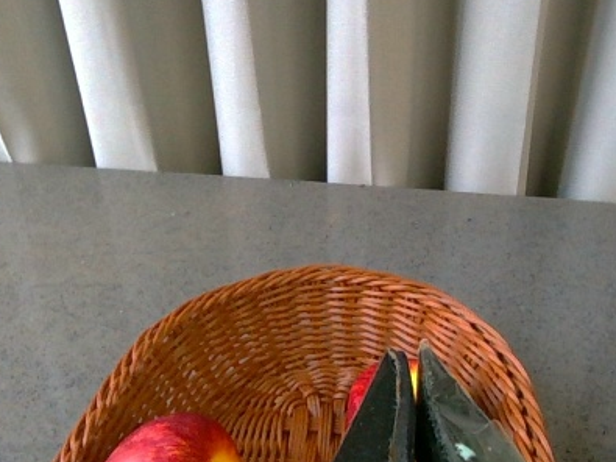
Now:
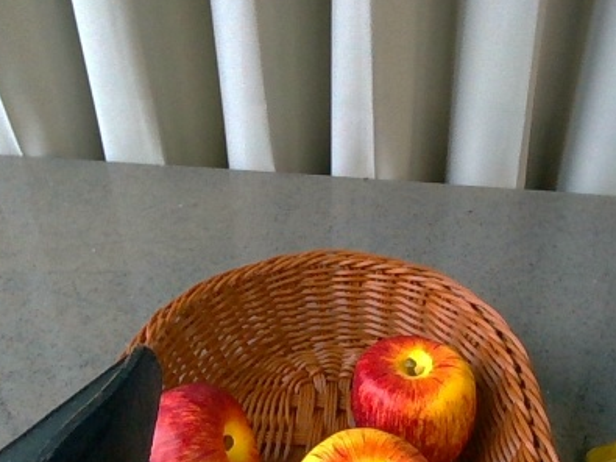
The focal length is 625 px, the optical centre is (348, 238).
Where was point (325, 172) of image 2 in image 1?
[321, 179]
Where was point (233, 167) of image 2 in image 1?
[226, 174]
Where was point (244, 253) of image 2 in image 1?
[237, 265]
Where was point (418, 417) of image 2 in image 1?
hidden
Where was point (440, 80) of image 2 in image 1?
[438, 85]
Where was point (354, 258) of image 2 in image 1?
[350, 273]
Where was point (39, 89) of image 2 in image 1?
[28, 95]
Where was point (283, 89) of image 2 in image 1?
[277, 95]
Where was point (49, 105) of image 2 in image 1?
[38, 110]
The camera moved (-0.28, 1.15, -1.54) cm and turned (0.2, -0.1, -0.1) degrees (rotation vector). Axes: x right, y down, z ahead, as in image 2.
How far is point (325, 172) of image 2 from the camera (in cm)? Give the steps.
Match in image 1: (321, 179)
Lens distortion: small
Without the rotation = (321, 179) rotated by (-0.2, 0.1, 0.1) degrees = (322, 181)
Parallax in y = 181 - 172 = 9 px, too small to triangulate
Depth ≈ 73.7 cm
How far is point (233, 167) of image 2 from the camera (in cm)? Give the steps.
Match in image 1: (226, 174)
Lens distortion: small
Without the rotation = (226, 174) rotated by (-0.2, 0.1, 0.1) degrees = (227, 176)
Parallax in y = 176 - 167 = 9 px, too small to triangulate
Depth ≈ 71.7 cm
